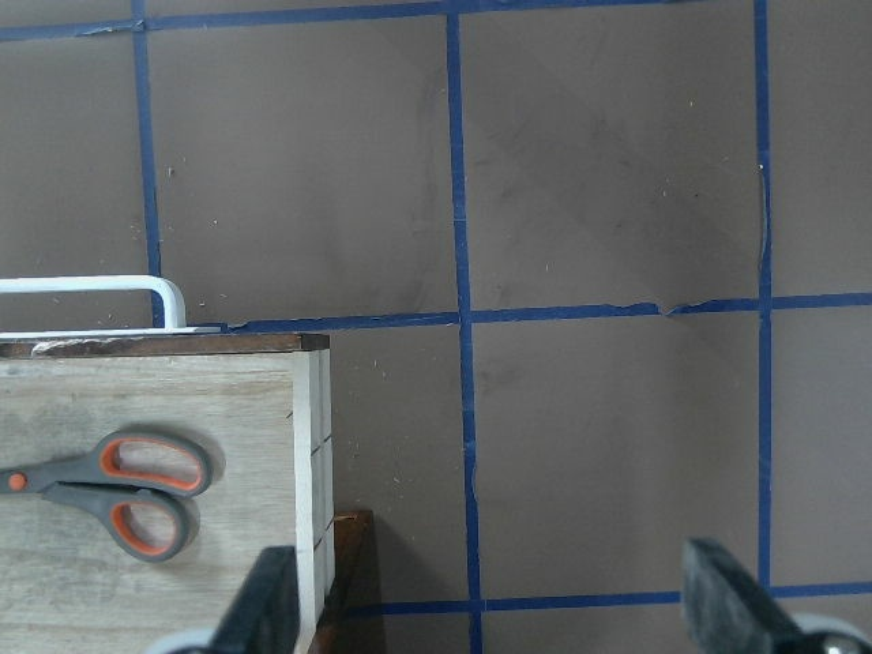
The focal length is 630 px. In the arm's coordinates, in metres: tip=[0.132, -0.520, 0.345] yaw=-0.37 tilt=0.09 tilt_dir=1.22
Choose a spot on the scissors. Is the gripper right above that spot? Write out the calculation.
Scissors: at (89, 483)
Where the gripper would land: (458, 394)
Gap right in the picture ≈ -0.230 m
Gap up in the picture ≈ -0.035 m
Picture right, in the arm's axes = (cos(yaw), sin(yaw)) = (cos(-0.37), sin(-0.37)) = (0.932, -0.362)
Picture up, in the arm's axes = (-sin(yaw), cos(yaw)) = (0.362, 0.932)
Move = gap right · picture right + gap up · picture up = -0.230 · (0.932, -0.362) + (-0.035) · (0.362, 0.932) = (-0.227, 0.051) m
Goal = tip + move = (0.132, -0.520) + (-0.227, 0.051) = (-0.095, -0.469) m
Distance to move = √((-0.227)² + 0.051²) = 0.233 m
Lined up (within 0.02 m)? 0.233 ≥ 0.02, so no
